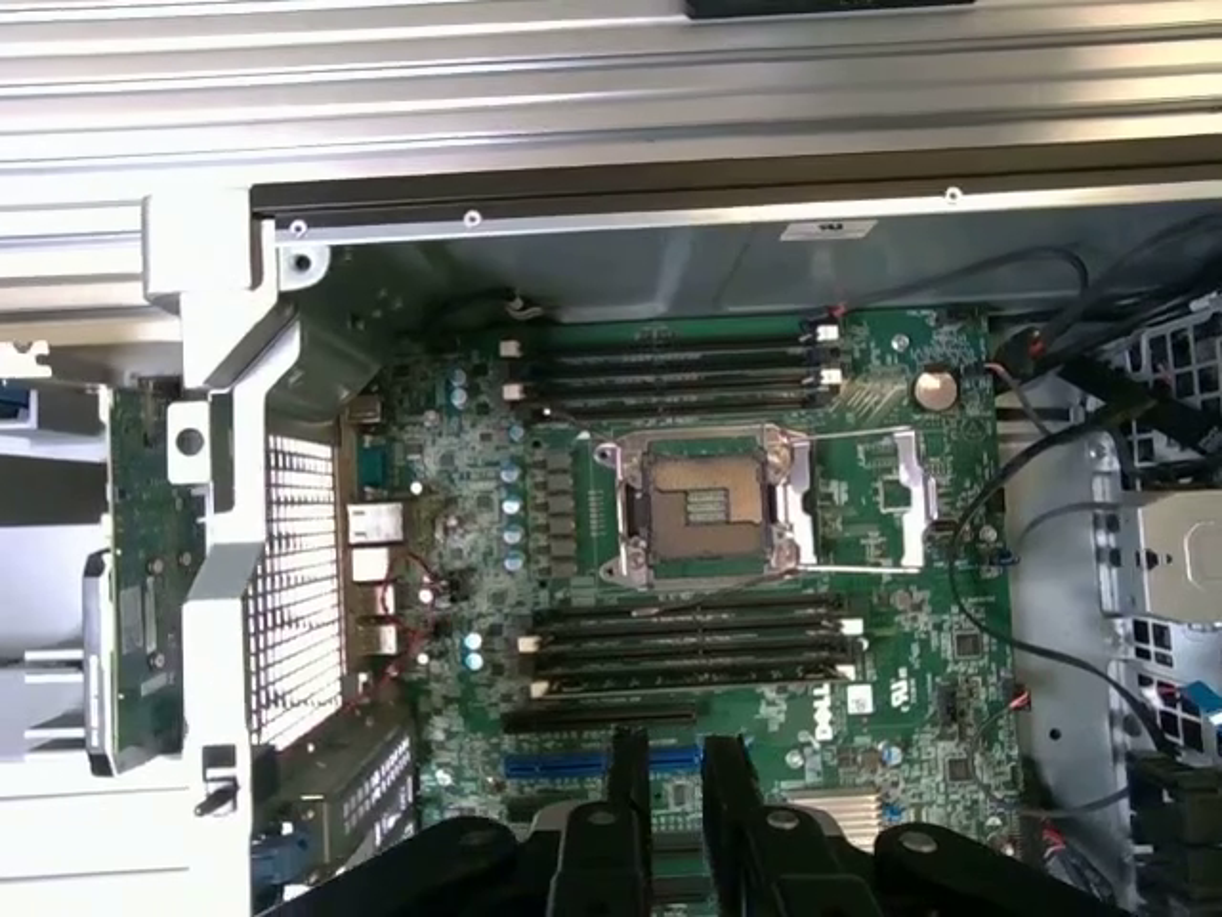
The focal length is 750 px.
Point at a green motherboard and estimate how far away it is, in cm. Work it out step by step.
Position in the image: (680, 524)
Opposite edges: (407, 631), (948, 596)
Size in pixels = √((948 − 407)² + (631 − 596)²) = 542 px
Actual size ≈ 25.6 cm
Distance from the camera = focal length × actual size ÷ size in pixels = 750 × 25.6 ÷ 542 = 35.4 cm
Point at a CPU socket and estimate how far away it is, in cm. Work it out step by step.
Position in the image: (711, 497)
Opposite edges: (618, 511), (803, 502)
Size in pixels = √((803 − 618)² + (511 − 502)²) = 185 px
Actual size ≈ 8.6 cm
Distance from the camera = focal length × actual size ÷ size in pixels = 750 × 8.6 ÷ 185 = 34.9 cm
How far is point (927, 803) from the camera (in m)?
0.349
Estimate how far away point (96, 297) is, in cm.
38.4
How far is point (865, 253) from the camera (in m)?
0.278
